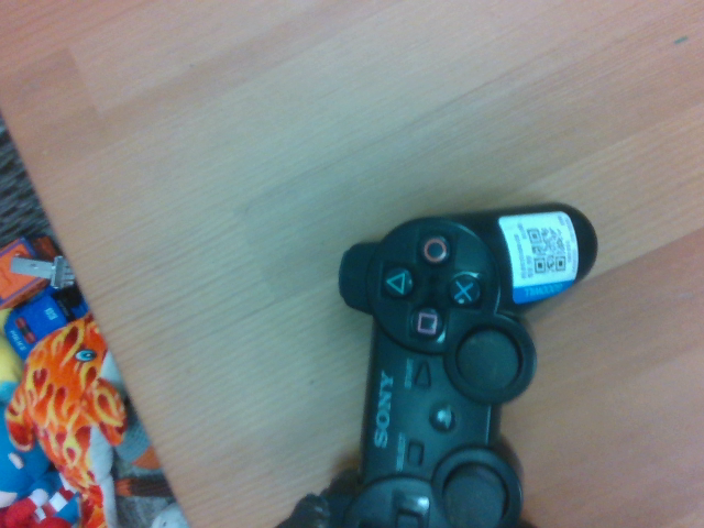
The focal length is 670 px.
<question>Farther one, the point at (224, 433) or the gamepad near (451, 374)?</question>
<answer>point at (224, 433)</answer>
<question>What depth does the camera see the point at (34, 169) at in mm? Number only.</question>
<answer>263</answer>
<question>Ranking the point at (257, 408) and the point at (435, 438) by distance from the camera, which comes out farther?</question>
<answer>point at (257, 408)</answer>
